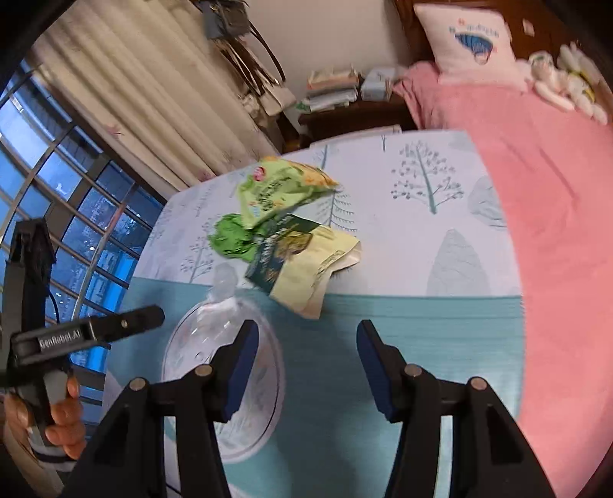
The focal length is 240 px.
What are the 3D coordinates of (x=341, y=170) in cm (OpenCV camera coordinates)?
(4.6, -12.3, 29.3)

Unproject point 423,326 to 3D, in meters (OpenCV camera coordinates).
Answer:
(0.095, 0.051, 0.169)

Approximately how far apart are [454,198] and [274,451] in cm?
30.6

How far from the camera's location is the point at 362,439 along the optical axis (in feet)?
0.470

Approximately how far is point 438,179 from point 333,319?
0.193 m

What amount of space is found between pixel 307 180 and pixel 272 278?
0.117 metres

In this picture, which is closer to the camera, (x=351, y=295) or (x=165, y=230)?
(x=351, y=295)

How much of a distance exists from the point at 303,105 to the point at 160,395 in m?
1.027

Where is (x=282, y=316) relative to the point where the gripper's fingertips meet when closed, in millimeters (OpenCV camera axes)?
(-25, 16, 99)

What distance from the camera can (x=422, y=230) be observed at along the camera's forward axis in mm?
207

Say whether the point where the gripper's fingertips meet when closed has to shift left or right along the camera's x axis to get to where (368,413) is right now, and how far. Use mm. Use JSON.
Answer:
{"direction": "right", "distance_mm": 47}

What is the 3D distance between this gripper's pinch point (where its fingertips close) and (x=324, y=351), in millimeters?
77

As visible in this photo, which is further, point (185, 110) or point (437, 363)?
point (185, 110)

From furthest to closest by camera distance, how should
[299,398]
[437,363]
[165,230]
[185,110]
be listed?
1. [185,110]
2. [165,230]
3. [299,398]
4. [437,363]

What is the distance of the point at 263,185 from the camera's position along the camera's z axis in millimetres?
249

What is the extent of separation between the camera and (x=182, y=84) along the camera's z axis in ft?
1.581

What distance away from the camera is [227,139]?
2.255 feet

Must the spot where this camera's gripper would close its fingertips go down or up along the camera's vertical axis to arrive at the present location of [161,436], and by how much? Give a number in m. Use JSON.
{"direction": "down", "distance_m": 0.024}

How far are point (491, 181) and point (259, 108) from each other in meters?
0.867

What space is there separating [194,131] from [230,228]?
21.64 inches

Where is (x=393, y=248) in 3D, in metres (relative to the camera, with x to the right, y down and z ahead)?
(0.082, -0.014, 0.212)

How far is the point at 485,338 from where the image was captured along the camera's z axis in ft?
0.457

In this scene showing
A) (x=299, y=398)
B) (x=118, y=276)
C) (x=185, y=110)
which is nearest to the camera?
(x=299, y=398)

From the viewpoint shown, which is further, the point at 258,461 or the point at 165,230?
the point at 165,230

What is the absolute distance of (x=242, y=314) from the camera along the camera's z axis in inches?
9.84

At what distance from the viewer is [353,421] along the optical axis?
0.154 m

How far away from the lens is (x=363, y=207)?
0.248 metres
